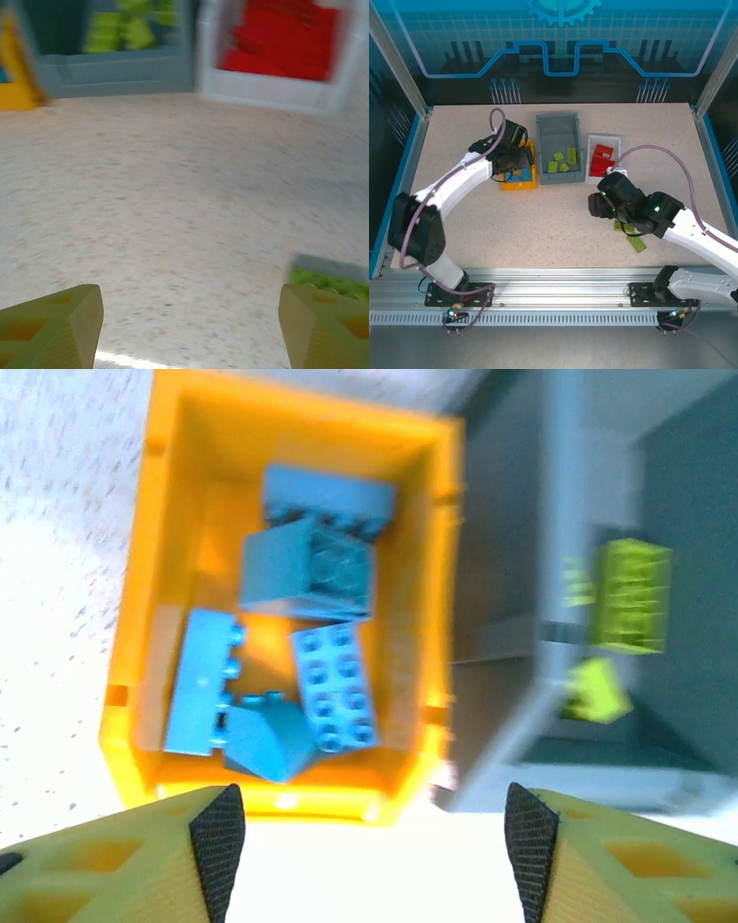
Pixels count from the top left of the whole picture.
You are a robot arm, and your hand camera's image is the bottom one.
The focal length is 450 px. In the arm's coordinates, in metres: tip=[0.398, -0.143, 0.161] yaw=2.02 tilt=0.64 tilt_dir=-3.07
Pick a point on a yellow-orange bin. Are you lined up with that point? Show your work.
Yellow-orange bin: at (421, 600)
Where the gripper would land if it went straight down: (309, 749)
Error right in the image ≈ 0.039 m
Error up in the image ≈ 0.063 m
Image right, in the arm's axes = (cos(yaw), sin(yaw)) = (cos(2.02), sin(2.02)) = (-0.434, 0.901)
Image up, in the arm's axes = (-sin(yaw), cos(yaw)) = (-0.901, -0.434)
Move = error right * image right + error up * image up = 0.039 * (-0.434, 0.901) + 0.063 * (-0.901, -0.434) = (-0.074, 0.008) m
Goal = tip + move = (0.398, -0.143) + (-0.074, 0.008) = (0.324, -0.135) m
Distance to move = sqrt((-0.074)^2 + 0.008^2) = 0.074 m
Lined up (within 0.02 m)? 0.074 >= 0.02, so no
